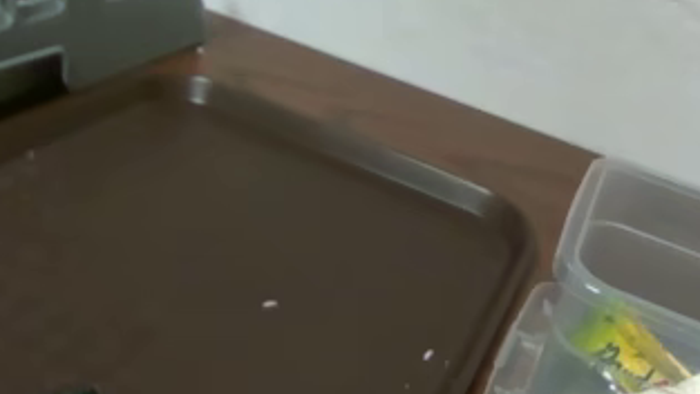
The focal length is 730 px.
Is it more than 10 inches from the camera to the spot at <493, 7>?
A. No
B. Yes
B.
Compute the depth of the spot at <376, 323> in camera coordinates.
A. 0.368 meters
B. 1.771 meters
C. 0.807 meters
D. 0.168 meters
A.
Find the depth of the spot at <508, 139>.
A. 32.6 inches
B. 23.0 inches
B.
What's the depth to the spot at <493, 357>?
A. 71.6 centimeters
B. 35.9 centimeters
B.
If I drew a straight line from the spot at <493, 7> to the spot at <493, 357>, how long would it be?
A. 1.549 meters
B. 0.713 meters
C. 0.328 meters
C.
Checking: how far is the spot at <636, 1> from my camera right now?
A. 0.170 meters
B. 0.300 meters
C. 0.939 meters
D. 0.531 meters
D.
